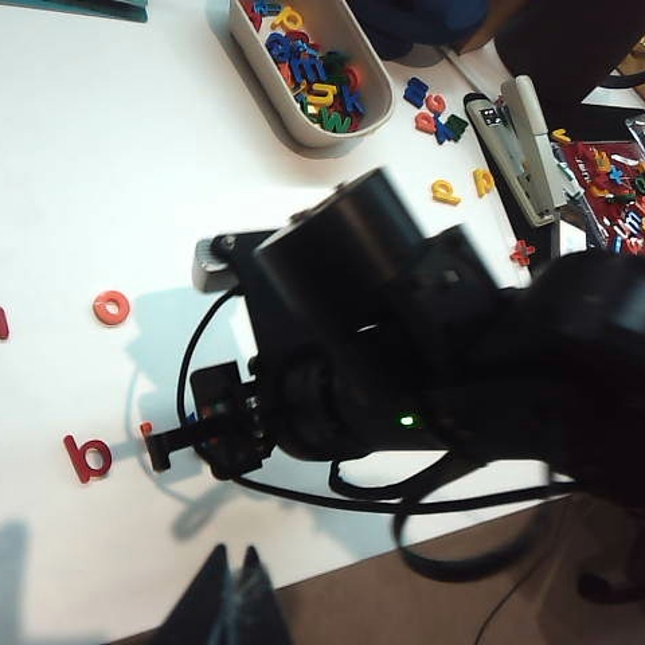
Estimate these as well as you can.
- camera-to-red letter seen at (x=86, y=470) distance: 15 inches
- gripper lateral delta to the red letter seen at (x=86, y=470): 5 inches to the left
